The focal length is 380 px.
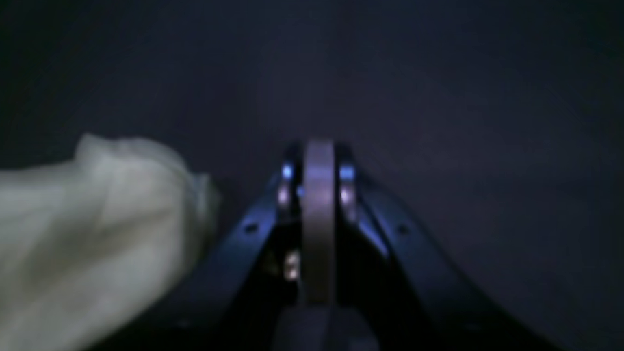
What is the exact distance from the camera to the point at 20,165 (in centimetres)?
25.9

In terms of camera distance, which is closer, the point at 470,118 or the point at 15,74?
the point at 470,118

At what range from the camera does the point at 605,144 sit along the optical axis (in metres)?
0.178

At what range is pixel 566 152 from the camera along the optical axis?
18.1 cm

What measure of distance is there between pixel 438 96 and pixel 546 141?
59mm

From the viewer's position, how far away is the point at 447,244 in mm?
182

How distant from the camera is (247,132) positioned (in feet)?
0.737

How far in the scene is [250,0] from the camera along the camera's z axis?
0.817ft

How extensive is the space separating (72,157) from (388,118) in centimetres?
20.2

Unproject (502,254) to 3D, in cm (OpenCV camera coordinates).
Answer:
(9.2, 3.9, 17.6)

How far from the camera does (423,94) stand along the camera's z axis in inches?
8.10

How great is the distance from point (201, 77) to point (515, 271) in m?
0.210

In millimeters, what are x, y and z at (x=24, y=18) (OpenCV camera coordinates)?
(-216, -118, 296)

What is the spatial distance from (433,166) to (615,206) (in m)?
0.086

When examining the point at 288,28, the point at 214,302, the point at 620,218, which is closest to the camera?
the point at 214,302

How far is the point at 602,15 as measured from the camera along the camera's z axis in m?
0.195

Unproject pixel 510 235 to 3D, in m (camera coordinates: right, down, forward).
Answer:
(0.097, 0.029, 0.177)

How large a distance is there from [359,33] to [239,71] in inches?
2.98

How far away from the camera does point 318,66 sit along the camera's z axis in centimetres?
22.5

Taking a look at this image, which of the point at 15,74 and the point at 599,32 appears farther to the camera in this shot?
the point at 15,74

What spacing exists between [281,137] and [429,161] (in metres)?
0.083

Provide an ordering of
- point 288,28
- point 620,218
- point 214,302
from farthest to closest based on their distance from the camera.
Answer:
1. point 288,28
2. point 620,218
3. point 214,302

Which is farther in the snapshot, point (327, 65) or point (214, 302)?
point (327, 65)
